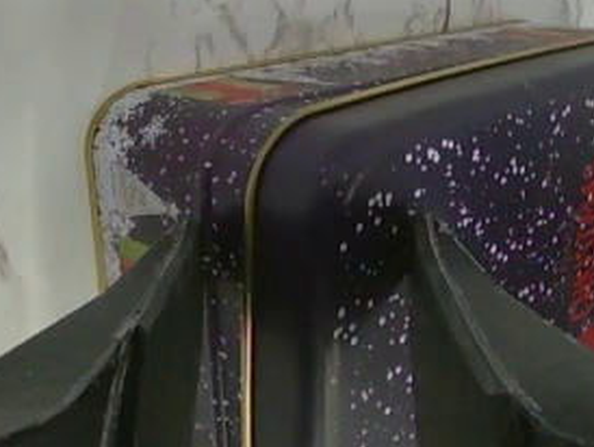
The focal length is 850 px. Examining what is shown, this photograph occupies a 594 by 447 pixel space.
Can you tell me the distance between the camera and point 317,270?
0.445ft

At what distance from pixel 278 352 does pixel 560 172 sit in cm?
8.1

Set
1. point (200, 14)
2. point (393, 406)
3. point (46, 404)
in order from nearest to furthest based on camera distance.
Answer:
point (46, 404)
point (393, 406)
point (200, 14)

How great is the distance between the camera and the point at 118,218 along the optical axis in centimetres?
17.4

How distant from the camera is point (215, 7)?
0.638 ft

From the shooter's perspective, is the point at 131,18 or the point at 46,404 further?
the point at 131,18

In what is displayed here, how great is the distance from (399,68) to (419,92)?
0.02m

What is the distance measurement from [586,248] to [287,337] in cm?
9.4

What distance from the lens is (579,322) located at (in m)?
0.21

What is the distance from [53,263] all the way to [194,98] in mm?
51

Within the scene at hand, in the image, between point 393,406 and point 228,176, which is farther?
point 393,406

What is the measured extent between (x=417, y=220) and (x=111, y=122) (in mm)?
68

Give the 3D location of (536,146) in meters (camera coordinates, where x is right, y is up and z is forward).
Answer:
(0.050, 0.016, 0.175)

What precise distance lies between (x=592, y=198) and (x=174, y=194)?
4.04 inches

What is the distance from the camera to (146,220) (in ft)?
0.54

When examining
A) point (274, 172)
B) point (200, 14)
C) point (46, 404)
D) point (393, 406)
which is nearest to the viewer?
point (46, 404)

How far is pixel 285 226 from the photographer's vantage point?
0.13 metres

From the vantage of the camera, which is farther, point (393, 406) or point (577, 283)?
point (577, 283)

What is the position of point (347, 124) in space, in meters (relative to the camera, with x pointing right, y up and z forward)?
(0.008, 0.016, 0.140)

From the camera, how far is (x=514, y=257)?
0.586 ft

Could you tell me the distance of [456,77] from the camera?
0.17m

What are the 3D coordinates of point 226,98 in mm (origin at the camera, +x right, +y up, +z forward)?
(-13, 23, 154)

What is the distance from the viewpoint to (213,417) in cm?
15.8
